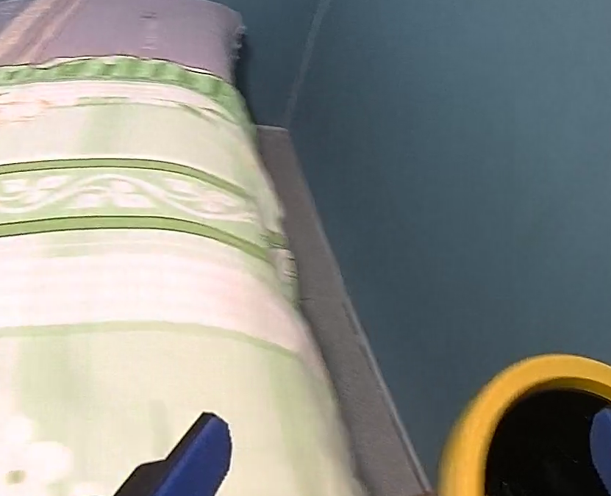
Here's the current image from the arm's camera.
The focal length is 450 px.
Q: Am I right that point 215,25 is closer to the camera than point 94,376, or not? Return JSON.
A: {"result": false}
Q: Now find how far point 209,172 is from point 187,76. Measure in m. Roughly is fine. Return JSON.
A: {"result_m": 0.33}
Q: the depth at point 69,29? Measure in m. Roughly is fine. Return JSON.
A: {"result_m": 0.86}
Q: How far does point 94,376 sit from point 215,25? Measure in m. Roughly is fine. Return JSON.
A: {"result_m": 1.05}
Q: What's the length of the vector from point 187,207 to point 194,47? Measure in m. Roughly is fine. Return JSON.
A: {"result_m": 0.62}
